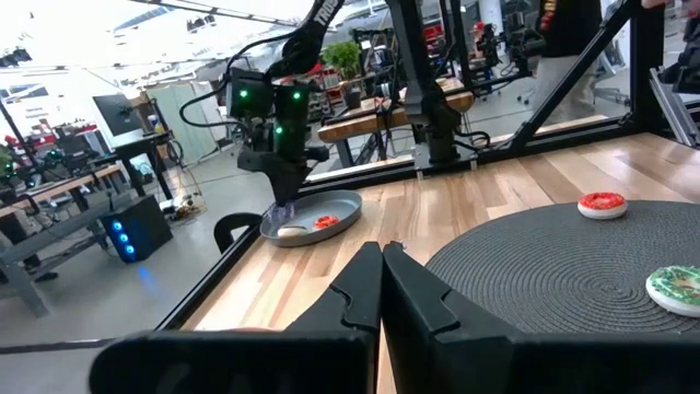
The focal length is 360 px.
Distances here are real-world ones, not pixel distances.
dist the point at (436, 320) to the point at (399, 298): 0.6 inches.
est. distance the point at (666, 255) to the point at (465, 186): 13.0 inches.
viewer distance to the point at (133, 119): 145.7 inches.
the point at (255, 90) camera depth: 21.8 inches.
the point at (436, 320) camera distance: 2.4 inches.
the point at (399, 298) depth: 3.0 inches.
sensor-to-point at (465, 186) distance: 25.7 inches.
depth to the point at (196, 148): 186.1 inches.
